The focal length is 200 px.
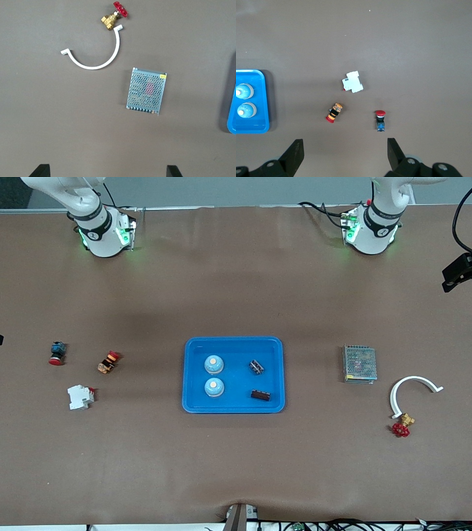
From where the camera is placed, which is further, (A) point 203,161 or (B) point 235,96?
(A) point 203,161

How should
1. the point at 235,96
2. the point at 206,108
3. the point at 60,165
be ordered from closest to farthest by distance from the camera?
the point at 235,96 < the point at 206,108 < the point at 60,165

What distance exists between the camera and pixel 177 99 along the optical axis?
61.5 centimetres

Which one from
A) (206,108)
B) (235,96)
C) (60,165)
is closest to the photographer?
(235,96)

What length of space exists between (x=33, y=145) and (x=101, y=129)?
0.802ft

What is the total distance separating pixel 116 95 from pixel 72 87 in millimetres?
142

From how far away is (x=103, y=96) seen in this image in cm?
62.9

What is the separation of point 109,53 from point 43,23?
22.1 cm

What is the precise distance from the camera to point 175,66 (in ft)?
1.98

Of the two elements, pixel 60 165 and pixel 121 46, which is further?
pixel 60 165

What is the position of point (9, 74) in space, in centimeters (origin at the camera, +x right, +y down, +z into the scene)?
(-35.0, -4.5, 64.1)

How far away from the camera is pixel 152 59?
0.61 m

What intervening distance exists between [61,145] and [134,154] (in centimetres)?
24.9

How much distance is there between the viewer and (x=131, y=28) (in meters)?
0.60

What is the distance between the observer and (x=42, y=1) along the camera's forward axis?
607mm

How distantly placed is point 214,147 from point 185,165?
113 millimetres

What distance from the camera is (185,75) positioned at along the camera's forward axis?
1.986 ft

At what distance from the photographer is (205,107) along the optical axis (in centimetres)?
61.2

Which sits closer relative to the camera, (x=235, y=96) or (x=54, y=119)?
(x=235, y=96)

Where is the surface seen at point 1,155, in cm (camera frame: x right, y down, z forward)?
(-41.0, 23.5, 67.7)

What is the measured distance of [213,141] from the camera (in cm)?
62.4

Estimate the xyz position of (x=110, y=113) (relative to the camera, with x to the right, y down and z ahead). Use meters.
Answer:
(-0.024, 0.080, 0.634)

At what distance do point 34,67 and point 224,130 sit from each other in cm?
64.0
